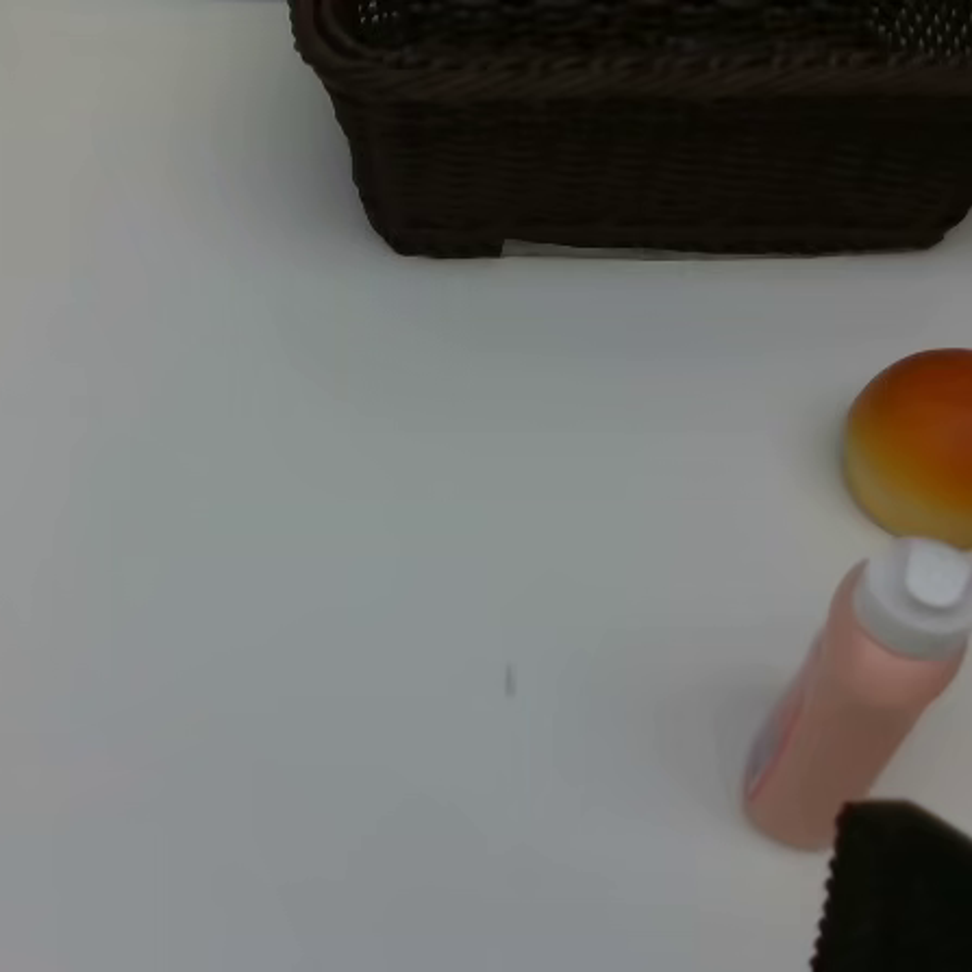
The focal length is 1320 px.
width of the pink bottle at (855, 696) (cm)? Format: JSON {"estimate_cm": 3.1}
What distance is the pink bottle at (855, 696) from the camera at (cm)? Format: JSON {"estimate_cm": 31.6}
